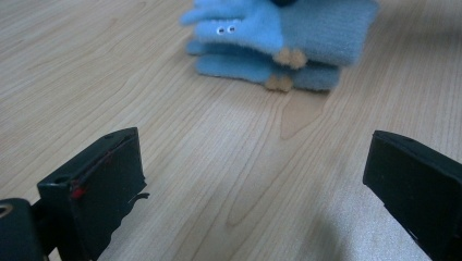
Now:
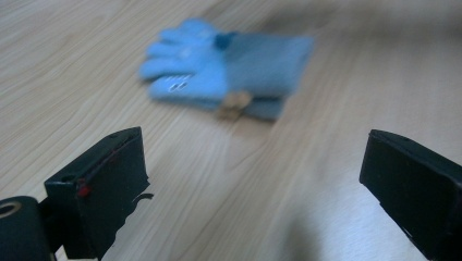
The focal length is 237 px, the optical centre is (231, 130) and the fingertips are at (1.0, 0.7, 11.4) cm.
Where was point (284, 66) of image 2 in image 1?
[348, 28]
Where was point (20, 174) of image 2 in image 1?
[70, 141]
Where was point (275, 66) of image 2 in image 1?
[337, 26]
